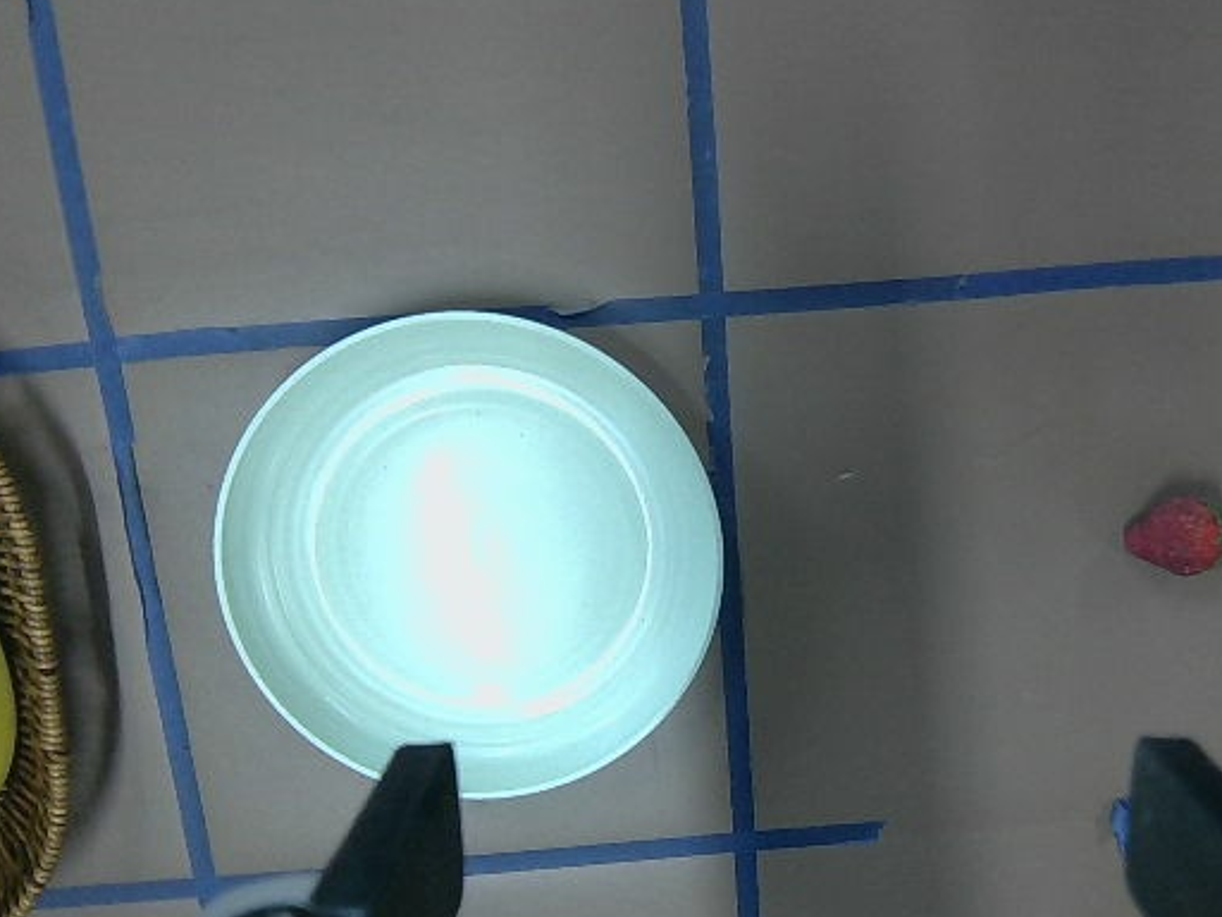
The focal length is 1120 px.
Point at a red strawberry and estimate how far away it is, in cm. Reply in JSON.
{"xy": [1182, 538], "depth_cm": 44.7}
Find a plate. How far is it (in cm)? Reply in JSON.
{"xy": [471, 552], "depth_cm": 45.4}
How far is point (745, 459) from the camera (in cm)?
45.6
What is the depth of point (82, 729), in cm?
47.1
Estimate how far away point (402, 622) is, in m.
0.459
